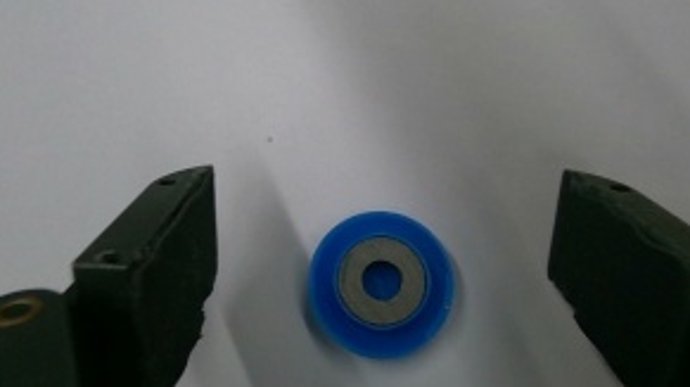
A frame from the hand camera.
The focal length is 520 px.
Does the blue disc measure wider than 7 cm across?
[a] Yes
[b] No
[b]
